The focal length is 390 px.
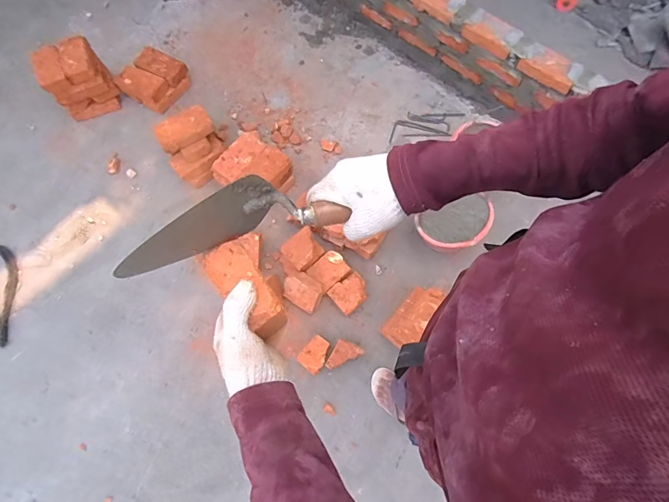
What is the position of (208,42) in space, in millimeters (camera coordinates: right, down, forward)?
(-582, -964, 1827)

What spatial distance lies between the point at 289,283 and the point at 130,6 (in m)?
1.626

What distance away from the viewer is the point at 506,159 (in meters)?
0.355

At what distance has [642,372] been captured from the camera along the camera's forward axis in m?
0.164

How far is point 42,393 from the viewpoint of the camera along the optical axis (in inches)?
50.16

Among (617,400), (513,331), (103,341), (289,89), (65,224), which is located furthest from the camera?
(289,89)

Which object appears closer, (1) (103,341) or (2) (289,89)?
(1) (103,341)

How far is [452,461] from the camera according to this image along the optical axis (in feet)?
0.859

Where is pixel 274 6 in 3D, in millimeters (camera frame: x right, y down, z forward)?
(-279, -1140, 1843)

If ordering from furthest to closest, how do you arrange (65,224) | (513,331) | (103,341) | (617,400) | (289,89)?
(289,89)
(65,224)
(103,341)
(513,331)
(617,400)

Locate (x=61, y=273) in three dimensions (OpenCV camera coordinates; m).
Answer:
(-0.998, 0.081, 1.441)

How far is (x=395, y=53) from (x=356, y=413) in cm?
147.0

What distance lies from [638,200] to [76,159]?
1867 mm

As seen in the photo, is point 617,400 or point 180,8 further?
point 180,8

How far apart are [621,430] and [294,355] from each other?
46.75 inches

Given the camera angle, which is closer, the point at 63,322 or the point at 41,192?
the point at 63,322

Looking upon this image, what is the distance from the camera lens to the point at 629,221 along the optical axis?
0.732ft

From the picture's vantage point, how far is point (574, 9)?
1.774 m

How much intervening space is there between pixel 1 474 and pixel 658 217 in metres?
1.698

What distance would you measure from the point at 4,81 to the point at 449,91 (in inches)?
78.81

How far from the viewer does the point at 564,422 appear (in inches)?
6.94

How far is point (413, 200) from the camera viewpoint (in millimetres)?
382

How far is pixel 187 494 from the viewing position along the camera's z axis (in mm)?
1182
